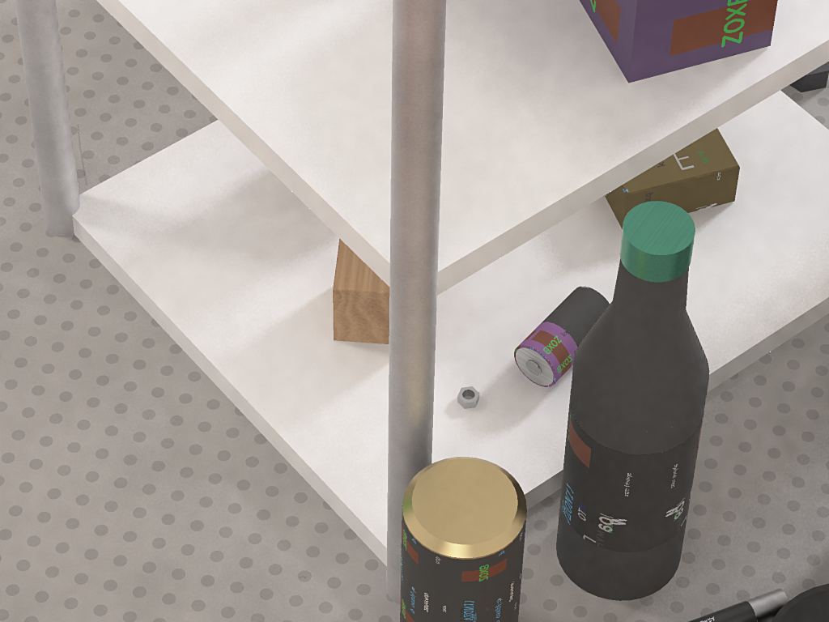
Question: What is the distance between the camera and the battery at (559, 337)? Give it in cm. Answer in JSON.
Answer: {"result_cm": 130.9}

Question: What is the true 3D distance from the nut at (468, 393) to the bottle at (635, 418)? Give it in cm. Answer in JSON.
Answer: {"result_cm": 17.7}

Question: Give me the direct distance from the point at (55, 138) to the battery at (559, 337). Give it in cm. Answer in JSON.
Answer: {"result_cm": 27.4}

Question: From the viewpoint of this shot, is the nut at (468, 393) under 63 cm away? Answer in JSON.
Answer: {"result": false}

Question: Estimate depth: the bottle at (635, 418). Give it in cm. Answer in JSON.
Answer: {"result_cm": 115.1}

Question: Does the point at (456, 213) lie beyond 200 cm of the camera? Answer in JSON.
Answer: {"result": false}

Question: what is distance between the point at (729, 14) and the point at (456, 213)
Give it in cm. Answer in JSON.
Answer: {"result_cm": 15.3}

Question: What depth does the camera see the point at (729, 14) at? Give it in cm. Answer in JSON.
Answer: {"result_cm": 115.8}

